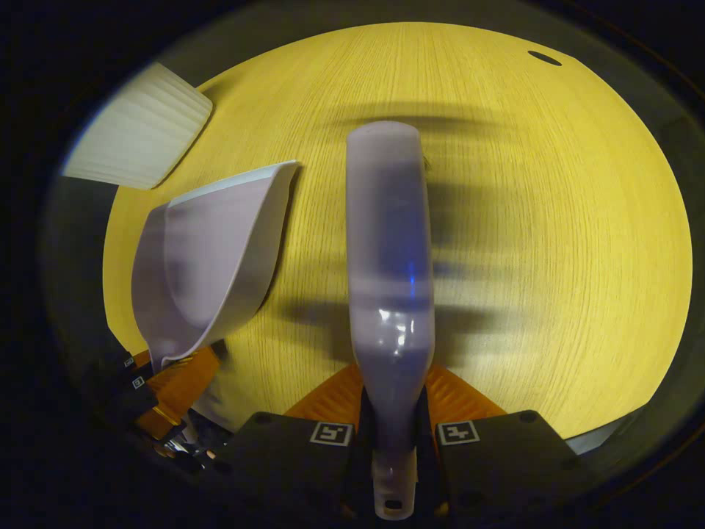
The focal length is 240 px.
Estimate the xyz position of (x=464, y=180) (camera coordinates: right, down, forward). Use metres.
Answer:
(0.063, -0.057, 0.117)

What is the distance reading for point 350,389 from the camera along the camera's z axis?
0.09 meters

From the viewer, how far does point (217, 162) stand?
0.625 feet

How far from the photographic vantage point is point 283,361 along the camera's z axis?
0.515 ft

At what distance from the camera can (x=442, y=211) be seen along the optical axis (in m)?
0.12

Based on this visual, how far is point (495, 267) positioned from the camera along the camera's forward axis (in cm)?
11.1

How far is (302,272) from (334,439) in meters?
0.12

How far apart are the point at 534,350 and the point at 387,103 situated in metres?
0.22

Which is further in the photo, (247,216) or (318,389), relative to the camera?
(247,216)

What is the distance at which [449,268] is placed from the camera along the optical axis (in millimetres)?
121

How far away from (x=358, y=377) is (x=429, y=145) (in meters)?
0.16

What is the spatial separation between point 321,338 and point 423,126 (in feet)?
0.58

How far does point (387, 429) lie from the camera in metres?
0.08

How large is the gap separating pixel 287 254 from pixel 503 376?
0.17 m

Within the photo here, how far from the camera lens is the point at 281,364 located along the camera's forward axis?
0.517ft

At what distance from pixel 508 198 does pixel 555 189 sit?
40 mm

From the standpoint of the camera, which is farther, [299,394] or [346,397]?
[299,394]

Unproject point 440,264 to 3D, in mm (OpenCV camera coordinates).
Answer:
(49, 0, 123)

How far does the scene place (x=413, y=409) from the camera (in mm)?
82

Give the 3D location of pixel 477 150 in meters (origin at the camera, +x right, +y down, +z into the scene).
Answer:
(0.075, -0.082, 0.115)
